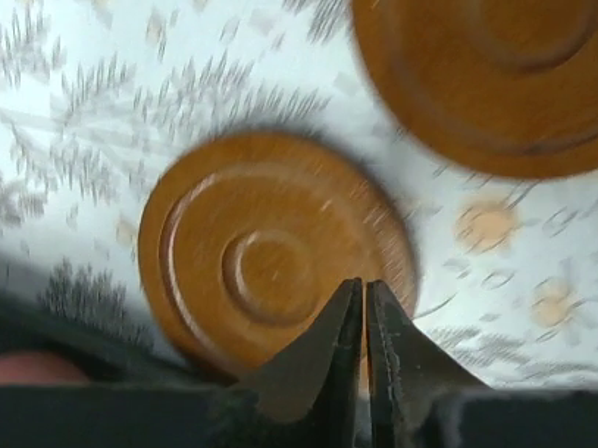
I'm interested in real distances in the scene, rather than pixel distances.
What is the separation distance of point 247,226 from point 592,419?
7.48 inches

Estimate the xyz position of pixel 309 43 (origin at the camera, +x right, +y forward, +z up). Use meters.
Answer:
(0.004, 0.197, 0.062)

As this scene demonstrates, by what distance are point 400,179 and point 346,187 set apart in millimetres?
20

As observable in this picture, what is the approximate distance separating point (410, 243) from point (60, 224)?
5.91 inches

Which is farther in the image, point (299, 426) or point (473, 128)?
point (473, 128)

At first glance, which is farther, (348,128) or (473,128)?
(348,128)

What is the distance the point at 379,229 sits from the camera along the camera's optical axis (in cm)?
19.6

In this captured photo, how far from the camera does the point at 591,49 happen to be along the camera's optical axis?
160 millimetres

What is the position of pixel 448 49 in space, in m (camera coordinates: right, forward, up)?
(0.046, 0.174, 0.054)

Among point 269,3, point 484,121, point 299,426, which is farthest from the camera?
point 269,3

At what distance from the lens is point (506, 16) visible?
16.7 cm

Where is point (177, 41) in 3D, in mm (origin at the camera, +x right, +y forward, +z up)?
(-44, 213, 66)

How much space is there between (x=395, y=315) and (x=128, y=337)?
18.1 centimetres

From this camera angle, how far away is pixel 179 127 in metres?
0.223

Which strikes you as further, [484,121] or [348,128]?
[348,128]

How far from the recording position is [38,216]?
0.852 feet

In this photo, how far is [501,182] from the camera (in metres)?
0.187

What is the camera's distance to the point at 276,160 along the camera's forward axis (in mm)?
201

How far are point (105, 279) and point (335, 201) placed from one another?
0.117 meters

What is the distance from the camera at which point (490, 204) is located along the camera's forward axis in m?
0.191

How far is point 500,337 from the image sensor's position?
203mm

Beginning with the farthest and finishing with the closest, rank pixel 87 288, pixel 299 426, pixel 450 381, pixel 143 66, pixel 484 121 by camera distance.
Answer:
pixel 87 288, pixel 143 66, pixel 484 121, pixel 450 381, pixel 299 426

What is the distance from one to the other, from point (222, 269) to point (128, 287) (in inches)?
2.05
